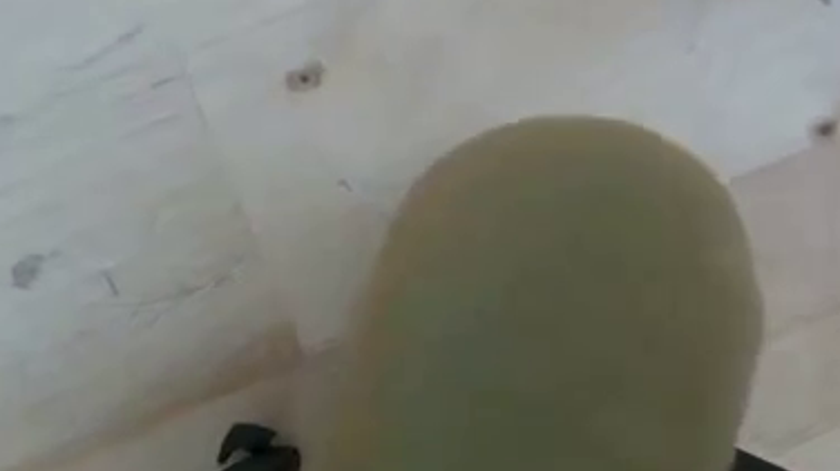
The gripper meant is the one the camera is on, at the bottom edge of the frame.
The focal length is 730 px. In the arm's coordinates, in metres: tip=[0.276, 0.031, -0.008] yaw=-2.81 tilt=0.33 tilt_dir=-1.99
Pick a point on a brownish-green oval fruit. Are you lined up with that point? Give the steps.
Brownish-green oval fruit: pixel (528, 409)
Where the gripper would land: (483, 461)
Offset right in the picture ≈ -0.005 m, after correcting for the viewing angle (in raw pixels, the point is right of the landing spot)
Offset up in the picture ≈ 0.014 m
Picture right, in the arm's axes = (cos(yaw), sin(yaw)) = (cos(-2.81), sin(-2.81)) = (-0.946, -0.326)
Picture up, in the arm's axes = (-sin(yaw), cos(yaw)) = (0.326, -0.946)
Move = offset right × picture right + offset up × picture up = -0.005 × (-0.946, -0.326) + 0.014 × (0.326, -0.946) = (0.009, -0.012) m
Target = tip + move = (0.276, 0.031) + (0.009, -0.012) = (0.285, 0.019) m
Distance to move = √(0.009² + (-0.012)²) = 0.015 m
Lined up (within 0.02 m)? 0.015 < 0.02, so yes
